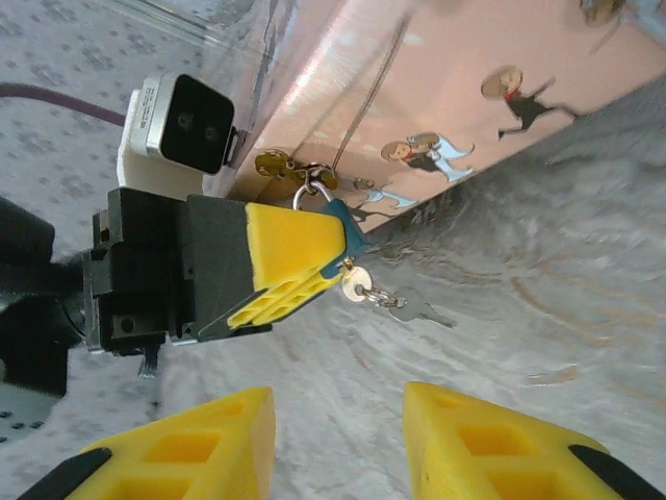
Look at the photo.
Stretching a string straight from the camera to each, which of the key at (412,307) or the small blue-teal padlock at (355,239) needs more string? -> the key
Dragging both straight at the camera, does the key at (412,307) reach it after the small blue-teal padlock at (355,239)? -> yes
